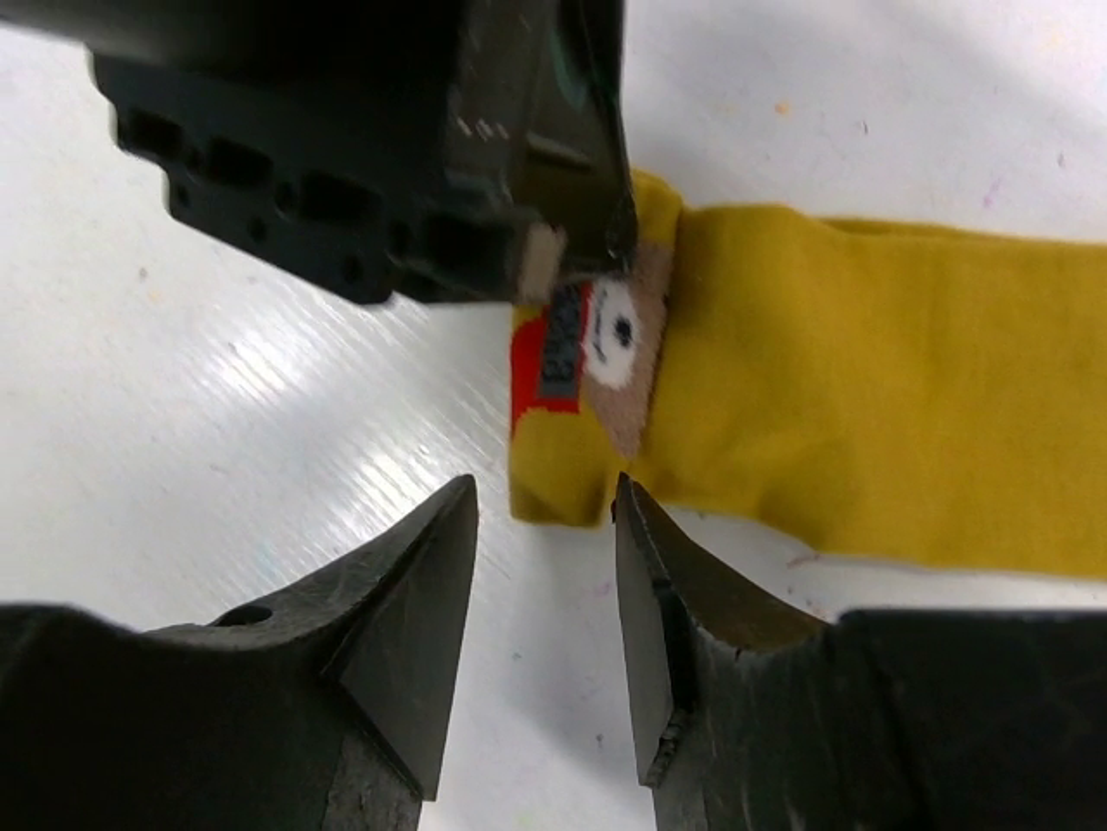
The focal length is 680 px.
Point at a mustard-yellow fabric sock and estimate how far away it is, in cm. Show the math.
Location: (883, 390)
Edges: (800, 537), (836, 220)
Size in the image = sqrt((836 - 800)^2 + (537 - 220)^2) = 319 px
True size ≈ 8.1 cm
Depth = focal length * true size / size in the image = 680 * 8.1 / 319 = 17.3 cm
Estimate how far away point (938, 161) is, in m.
0.174
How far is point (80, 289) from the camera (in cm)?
19.7
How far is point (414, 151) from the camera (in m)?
0.070
